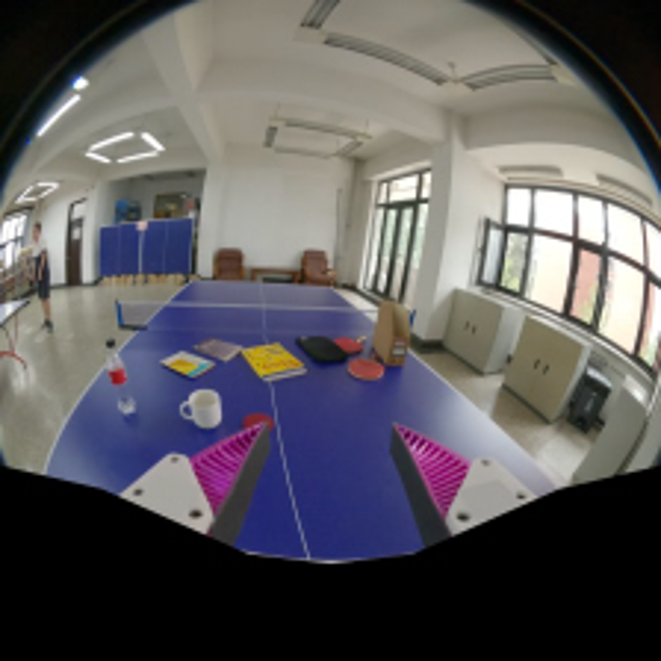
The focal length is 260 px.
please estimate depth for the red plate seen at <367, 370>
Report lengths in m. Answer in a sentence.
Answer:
The distance between the lens and the red plate seen at <367, 370> is 1.088m.
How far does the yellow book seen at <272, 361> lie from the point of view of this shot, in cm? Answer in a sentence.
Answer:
The yellow book seen at <272, 361> sits 104.4cm from the camera.
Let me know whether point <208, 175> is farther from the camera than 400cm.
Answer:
Yes.
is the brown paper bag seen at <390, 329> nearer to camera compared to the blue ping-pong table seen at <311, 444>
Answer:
No.
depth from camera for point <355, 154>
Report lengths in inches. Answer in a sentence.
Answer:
Point <355, 154> has a depth from the camera of 218.7in.
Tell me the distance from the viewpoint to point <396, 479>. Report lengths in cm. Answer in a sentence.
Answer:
The depth of point <396, 479> is 55.2cm.
